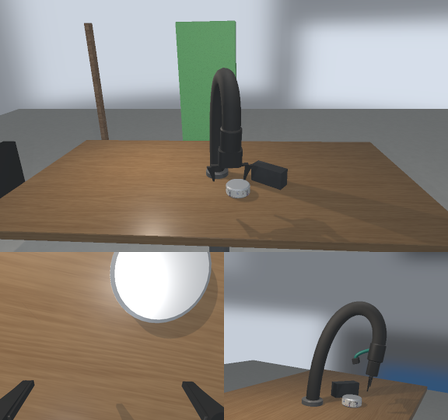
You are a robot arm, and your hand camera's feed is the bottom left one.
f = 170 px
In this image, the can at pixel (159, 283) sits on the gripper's right.
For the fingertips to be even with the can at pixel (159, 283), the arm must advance 5.9 centimetres.
